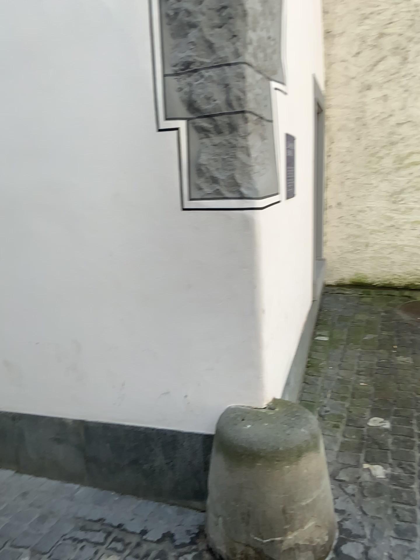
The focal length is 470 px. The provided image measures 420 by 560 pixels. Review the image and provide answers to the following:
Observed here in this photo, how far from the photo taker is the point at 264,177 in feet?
5.70

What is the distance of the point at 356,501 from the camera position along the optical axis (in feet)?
6.02

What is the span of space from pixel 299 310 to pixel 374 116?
269 cm

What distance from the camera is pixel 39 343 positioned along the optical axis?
2121 mm

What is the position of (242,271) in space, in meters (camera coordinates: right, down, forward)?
(0.11, -0.02, 1.64)

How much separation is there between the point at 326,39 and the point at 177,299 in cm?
366

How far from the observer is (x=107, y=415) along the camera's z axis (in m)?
2.03

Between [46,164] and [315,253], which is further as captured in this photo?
[315,253]

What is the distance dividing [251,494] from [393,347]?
2.07 m

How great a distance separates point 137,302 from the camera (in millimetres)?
1844

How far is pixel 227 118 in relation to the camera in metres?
1.56

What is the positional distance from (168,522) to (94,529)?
0.30m

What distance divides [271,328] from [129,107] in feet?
3.17

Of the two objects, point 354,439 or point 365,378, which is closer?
point 354,439

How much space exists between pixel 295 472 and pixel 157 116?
1.29 m

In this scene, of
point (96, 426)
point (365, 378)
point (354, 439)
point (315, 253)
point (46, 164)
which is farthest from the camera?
point (315, 253)

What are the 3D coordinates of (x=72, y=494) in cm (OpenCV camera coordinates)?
(-63, 98, 212)

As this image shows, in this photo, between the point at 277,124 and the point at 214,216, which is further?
the point at 277,124

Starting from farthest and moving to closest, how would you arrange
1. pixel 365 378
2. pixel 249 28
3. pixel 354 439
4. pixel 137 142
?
pixel 365 378 → pixel 354 439 → pixel 137 142 → pixel 249 28

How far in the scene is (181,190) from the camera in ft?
5.46

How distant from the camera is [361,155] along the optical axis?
14.3ft

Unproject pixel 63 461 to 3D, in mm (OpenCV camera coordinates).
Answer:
(-698, 868, 2211)

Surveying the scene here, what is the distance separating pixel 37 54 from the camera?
180 cm
